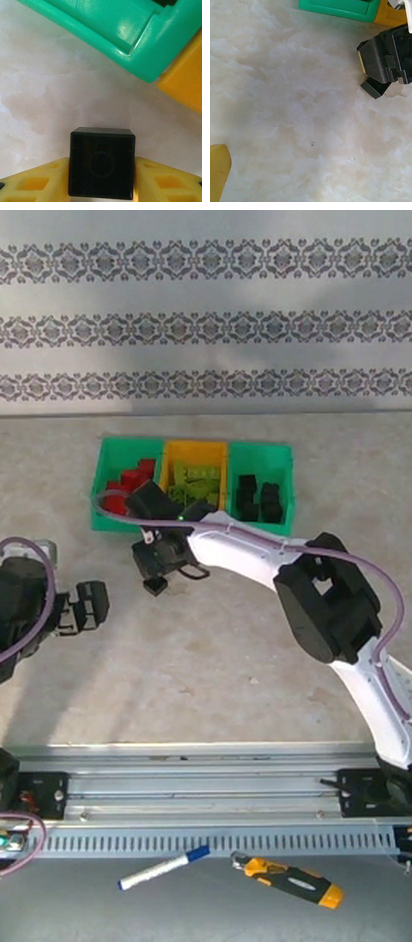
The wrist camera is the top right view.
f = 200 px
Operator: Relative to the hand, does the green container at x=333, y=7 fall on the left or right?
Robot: right
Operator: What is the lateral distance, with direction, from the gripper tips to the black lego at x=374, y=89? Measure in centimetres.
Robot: 6.7 cm right
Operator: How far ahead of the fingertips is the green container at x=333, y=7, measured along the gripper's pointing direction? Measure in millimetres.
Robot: approximately 244 mm
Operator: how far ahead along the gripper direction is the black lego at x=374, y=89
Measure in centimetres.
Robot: approximately 17.6 cm
